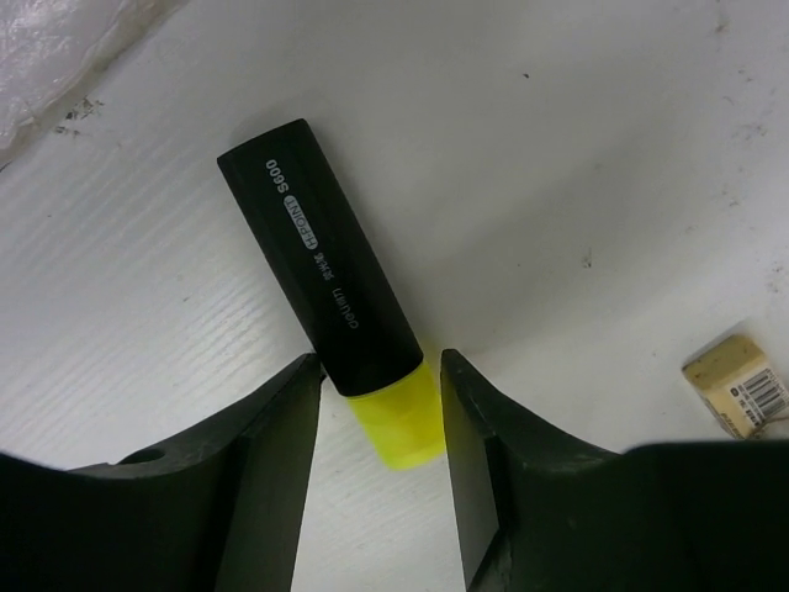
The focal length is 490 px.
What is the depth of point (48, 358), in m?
0.143
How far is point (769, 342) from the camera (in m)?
0.160
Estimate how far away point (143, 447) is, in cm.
16.0
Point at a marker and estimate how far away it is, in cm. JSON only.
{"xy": [291, 200], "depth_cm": 11.8}
